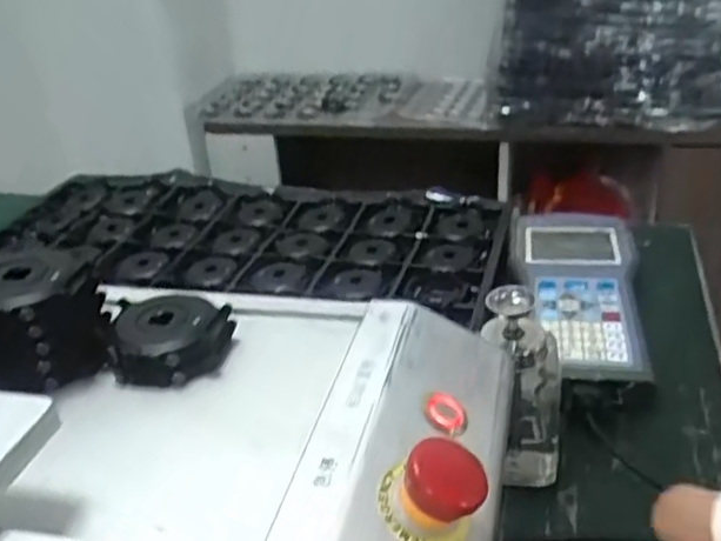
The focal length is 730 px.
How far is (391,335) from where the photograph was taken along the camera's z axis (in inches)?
12.95

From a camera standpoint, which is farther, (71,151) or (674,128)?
(71,151)

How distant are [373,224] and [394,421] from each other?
432mm

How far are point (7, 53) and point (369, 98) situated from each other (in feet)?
2.322

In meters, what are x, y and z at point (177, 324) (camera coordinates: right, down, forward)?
(-0.081, 0.024, 0.325)

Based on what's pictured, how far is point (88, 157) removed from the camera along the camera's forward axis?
1.560 m

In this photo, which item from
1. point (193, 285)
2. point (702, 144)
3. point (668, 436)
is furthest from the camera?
point (702, 144)

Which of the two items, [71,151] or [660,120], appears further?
[71,151]

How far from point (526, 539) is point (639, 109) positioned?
1.154 meters

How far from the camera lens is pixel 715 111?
1416 millimetres

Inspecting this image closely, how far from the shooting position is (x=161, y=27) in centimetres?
143.7

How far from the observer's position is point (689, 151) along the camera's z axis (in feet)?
4.354

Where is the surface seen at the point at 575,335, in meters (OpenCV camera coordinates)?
(0.153, 0.047, 0.515)

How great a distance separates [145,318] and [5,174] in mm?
1397

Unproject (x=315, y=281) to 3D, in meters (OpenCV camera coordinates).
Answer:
(-0.039, 0.010, 0.640)

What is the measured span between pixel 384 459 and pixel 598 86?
1.279 meters

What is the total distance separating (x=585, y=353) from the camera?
50.4cm

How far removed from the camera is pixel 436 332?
340 millimetres

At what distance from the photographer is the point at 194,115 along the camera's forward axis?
1.563m

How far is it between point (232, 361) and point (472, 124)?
112.5cm

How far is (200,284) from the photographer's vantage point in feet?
2.127

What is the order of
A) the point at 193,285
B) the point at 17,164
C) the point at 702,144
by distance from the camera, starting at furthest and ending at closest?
the point at 17,164, the point at 702,144, the point at 193,285

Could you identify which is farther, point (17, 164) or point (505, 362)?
point (17, 164)
